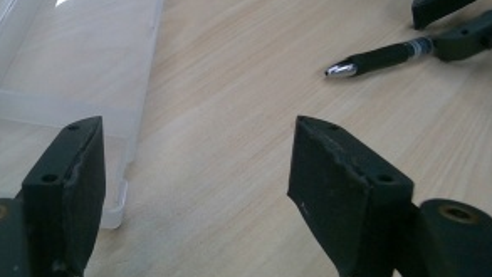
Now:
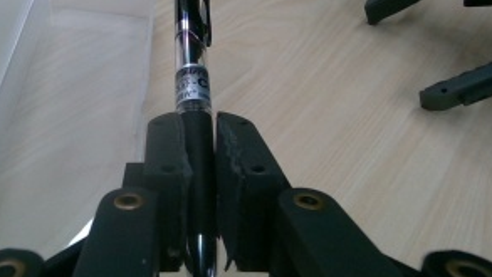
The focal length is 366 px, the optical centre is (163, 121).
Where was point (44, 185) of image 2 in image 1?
[65, 58]
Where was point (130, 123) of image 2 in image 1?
[149, 18]
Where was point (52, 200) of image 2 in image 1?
[72, 69]
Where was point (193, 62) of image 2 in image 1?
moved
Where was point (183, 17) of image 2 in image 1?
moved
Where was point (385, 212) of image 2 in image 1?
[396, 110]
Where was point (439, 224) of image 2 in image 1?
[451, 125]
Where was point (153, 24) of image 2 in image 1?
out of view
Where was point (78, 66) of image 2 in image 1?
out of view
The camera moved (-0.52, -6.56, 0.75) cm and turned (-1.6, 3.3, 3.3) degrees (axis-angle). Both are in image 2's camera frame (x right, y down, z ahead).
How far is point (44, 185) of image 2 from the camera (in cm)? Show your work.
Same point in image 1: (65, 58)
Lens distortion: small
Corrected for the turn = (65, 58) rotated by (1.6, -3.3, -3.3) degrees = (38, 53)
Shift in y = 53 - 185 = -132 px
Pixels from centre = 53 - 121 = -68 px
Depth = (focal length · move down - pixels from centre · move ahead) / shift = (366 · (-6.56) - (-68) · 0.75) / (-132) = (-2400.96 - (-51)) / (-132) = -2349.96 / (-132) = 17.8 cm
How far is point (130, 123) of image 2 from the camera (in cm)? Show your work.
Same point in image 1: (149, 18)
Lens distortion: small
Corrected for the turn = (149, 18) rotated by (1.6, -3.3, -3.3) degrees = (121, 8)
Shift in y = 8 - 123 = -115 px
Pixels from centre = 8 - 121 = -113 px
Depth = (focal length · move down - pixels from centre · move ahead) / shift = (366 · (-6.56) - (-113) · 0.75) / (-115) = (-2400.96 - (-84.75)) / (-115) = -2316.21 / (-115) = 20.1 cm
